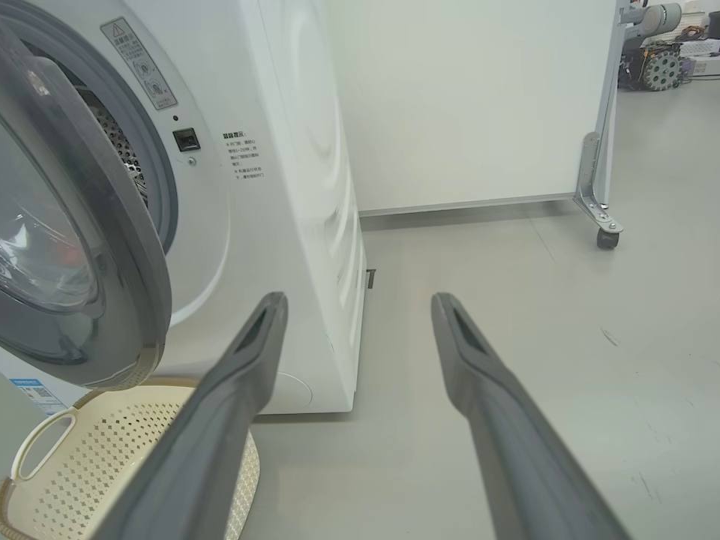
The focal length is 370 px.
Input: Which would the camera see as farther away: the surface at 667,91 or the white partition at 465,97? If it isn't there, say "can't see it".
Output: the surface at 667,91
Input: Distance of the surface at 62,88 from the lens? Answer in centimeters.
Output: 21.5cm
